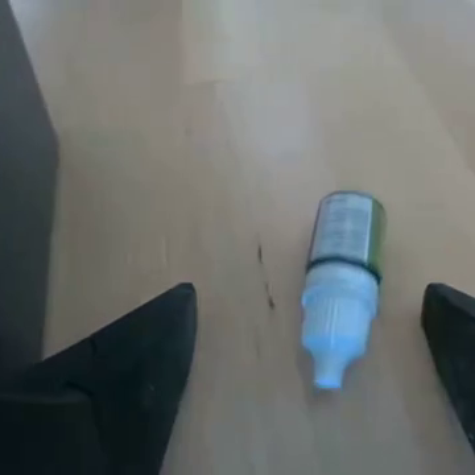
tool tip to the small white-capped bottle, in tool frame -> Right: 0.5 cm, up: 1.4 cm, back: 0.5 cm
